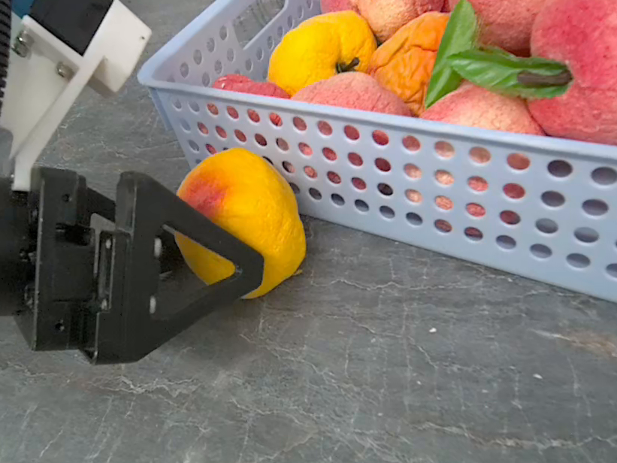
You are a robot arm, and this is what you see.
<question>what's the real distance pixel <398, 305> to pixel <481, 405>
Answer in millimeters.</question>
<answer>61</answer>
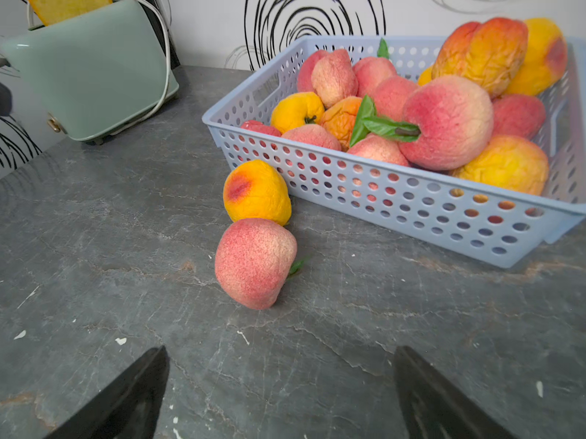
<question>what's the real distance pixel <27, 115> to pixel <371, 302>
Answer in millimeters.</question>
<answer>737</answer>
